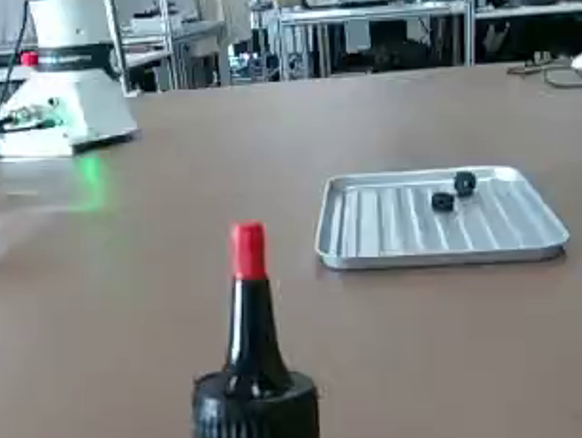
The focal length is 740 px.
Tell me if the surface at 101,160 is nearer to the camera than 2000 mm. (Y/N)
Y.
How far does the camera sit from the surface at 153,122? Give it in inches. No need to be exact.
~54 in.
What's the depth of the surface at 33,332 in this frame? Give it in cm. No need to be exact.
~51 cm.
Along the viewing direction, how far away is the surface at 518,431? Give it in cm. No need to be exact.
~35 cm.
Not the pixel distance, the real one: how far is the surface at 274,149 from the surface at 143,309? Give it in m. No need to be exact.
~0.54 m.
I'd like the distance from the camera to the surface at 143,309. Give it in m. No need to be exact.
~0.53 m.
